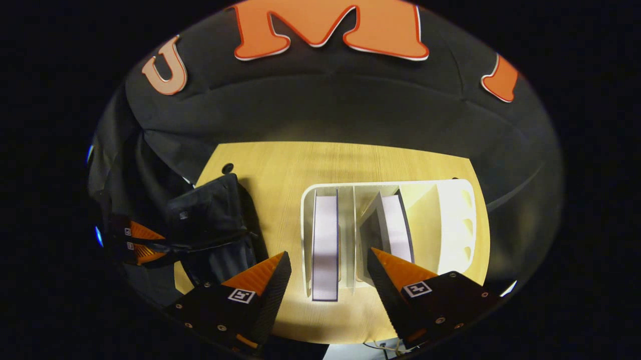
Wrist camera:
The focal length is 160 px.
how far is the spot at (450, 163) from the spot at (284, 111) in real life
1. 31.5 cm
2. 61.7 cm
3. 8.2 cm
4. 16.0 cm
2. 61.7 cm
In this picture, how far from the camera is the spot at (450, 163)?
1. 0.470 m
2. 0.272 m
1. 0.470 m
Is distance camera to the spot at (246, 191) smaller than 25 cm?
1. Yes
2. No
2. No
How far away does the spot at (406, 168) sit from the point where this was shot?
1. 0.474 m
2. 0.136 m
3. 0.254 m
1. 0.474 m
